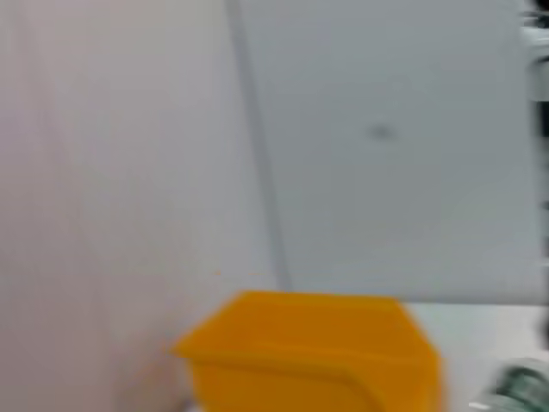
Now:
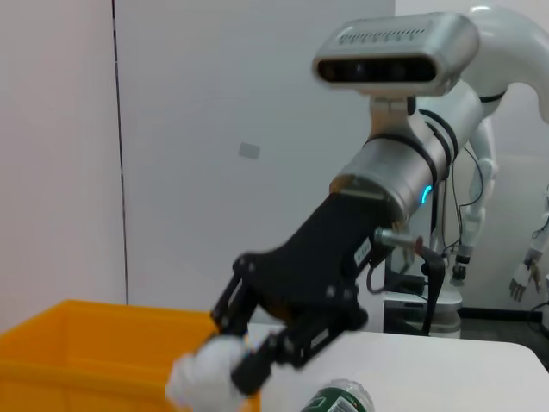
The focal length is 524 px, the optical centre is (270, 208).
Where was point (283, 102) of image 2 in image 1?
[400, 76]
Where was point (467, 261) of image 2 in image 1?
out of view
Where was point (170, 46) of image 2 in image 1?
[283, 37]
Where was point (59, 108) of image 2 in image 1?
[192, 113]
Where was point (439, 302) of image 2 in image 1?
out of view
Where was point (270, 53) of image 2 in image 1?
[383, 29]
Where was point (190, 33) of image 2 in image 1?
[301, 21]
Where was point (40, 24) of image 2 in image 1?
[170, 38]
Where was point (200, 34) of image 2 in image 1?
[311, 21]
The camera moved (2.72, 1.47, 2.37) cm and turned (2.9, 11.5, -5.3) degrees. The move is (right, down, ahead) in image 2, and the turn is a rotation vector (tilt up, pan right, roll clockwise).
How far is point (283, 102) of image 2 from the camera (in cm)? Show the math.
Match in image 1: (400, 76)
Lens distortion: small
Without the rotation = (400, 76) rotated by (-2.9, -11.5, 5.3) degrees = (301, 115)
Parallax in x = 301 - 283 = 18 px
Pixels from centre = 301 - 270 = 31 px
Depth = (focal length * move right - pixels from centre * move ahead) / parallax = (524 * 2.72 - 31 * 2.37) / 18 = (1425.28 - 73.47) / 18 = 1351.81 / 18 = 75.1 cm
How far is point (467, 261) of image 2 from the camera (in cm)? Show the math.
Match in image 1: out of view, so can't triangulate
Depth by eye ≈ 230.1 cm
